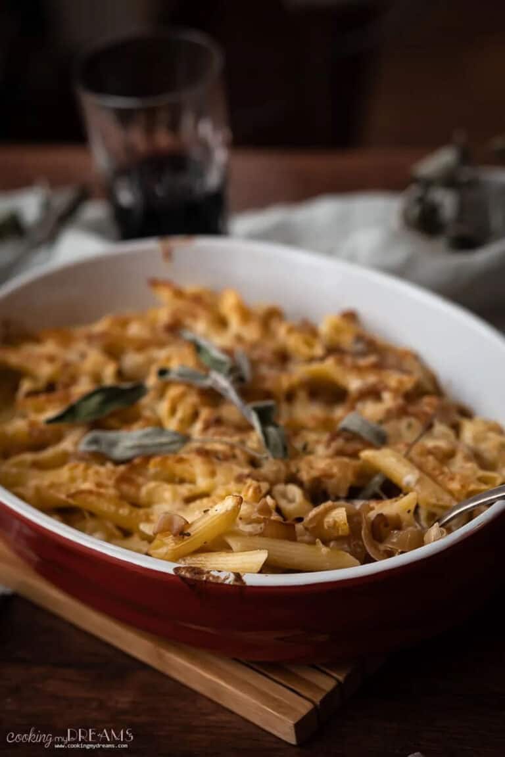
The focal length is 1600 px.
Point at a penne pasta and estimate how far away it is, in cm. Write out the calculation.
Location: (294, 553)
Opposite edges: (225, 539), (358, 564)
Size in the image = sqrt((358 - 225)^2 + (564 - 539)^2) = 135 px
Actual size ≈ 4.8 cm
Distance from the camera = focal length * actual size / size in the image = 1600 * 4.8 / 135 = 56.9 cm
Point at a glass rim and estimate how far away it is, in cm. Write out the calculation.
Location: (153, 98)
Opposite edges: (74, 81), (223, 54)
Size in the image = sqrt((223 - 74)^2 + (81 - 54)^2) = 151 px
Actual size ≈ 7.6 cm
Distance from the camera = focal length * actual size / size in the image = 1600 * 7.6 / 151 = 80.5 cm
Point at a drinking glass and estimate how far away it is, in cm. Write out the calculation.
Location: (158, 131)
Opposite edges: (143, 34), (176, 232)
Size in the image = sqrt((176 - 143)^2 + (232 - 34)^2) = 201 px
Actual size ≈ 10.1 cm
Distance from the camera = focal length * actual size / size in the image = 1600 * 10.1 / 201 = 80.4 cm
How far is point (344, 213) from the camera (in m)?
0.833
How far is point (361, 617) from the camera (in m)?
0.564
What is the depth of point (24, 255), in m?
0.817
